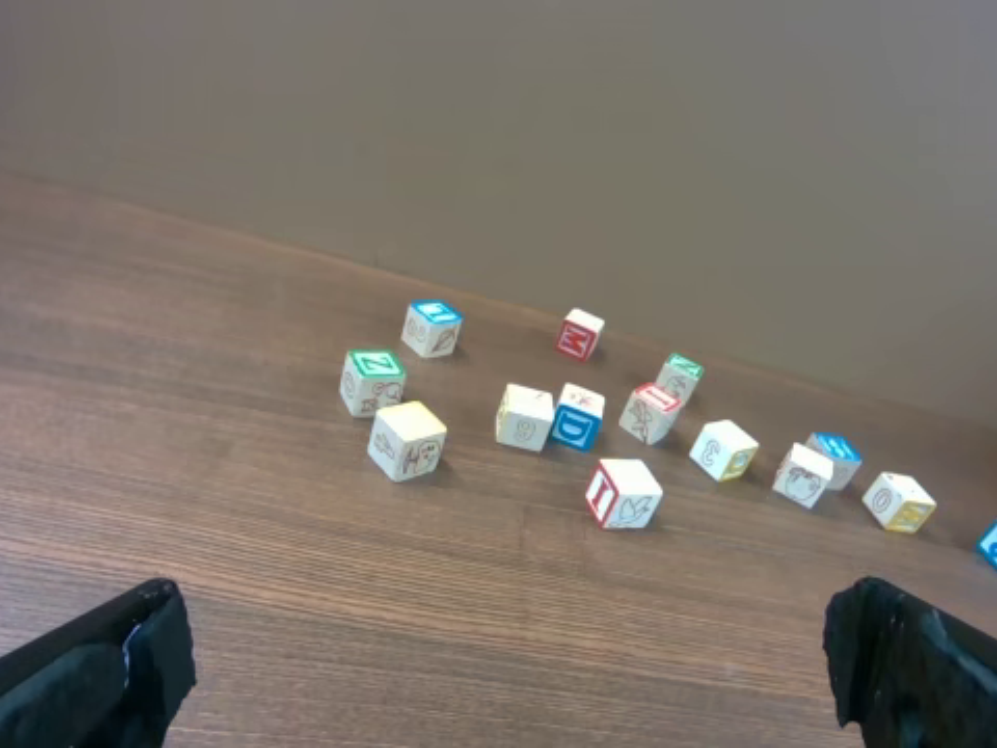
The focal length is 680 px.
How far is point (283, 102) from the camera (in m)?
0.54
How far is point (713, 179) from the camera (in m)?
0.59
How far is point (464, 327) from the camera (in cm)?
56.5
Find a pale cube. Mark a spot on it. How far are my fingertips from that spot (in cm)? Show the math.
Where the fingertips would meet: at (514, 614), depth ≈ 9.5 cm
Pale cube: at (406, 445), depth ≈ 36.4 cm
Ahead = object depth - fingertip depth = 36.4 - 9.5 = 26.9 cm
Right of the fingertips ≈ -6.1 cm
Down from the fingertips ≈ 0.4 cm
Distance = √(ahead² + right² + down²) = √(26.9² + (-6.1)² + 0.4²) = 27.6 cm
